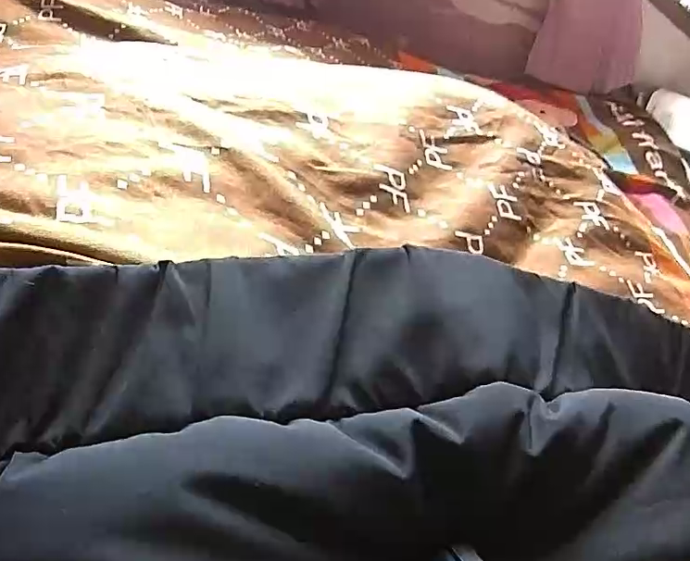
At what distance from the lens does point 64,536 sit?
0.09 m

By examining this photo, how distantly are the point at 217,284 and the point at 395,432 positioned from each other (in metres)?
0.05

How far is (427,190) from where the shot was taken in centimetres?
42.1

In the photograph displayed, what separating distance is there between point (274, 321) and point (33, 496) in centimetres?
6.5

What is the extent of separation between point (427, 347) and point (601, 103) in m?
1.35

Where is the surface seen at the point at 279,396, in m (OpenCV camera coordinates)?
(-0.014, 0.024, 0.117)

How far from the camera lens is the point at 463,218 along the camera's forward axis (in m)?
0.41

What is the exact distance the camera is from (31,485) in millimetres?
90

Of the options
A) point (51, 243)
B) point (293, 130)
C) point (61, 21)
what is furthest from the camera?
point (61, 21)

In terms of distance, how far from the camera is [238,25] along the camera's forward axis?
774 mm

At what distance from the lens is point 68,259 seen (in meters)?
0.21

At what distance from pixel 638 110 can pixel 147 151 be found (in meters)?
1.36

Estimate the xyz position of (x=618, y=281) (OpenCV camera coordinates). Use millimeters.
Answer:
(225, -9, 430)

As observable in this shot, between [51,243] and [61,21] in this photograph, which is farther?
[61,21]

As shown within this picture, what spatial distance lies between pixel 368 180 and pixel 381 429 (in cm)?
29.8

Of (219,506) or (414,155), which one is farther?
(414,155)

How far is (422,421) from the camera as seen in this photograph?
11.2 centimetres

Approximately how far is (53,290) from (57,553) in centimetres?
5.6

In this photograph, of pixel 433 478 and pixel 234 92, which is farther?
pixel 234 92

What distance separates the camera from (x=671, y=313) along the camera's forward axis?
41.5 cm

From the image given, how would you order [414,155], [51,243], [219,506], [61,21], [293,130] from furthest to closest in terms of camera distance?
[61,21], [414,155], [293,130], [51,243], [219,506]

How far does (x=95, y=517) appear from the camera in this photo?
0.290 feet

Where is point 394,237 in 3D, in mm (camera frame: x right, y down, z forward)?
(32, -28, 367)
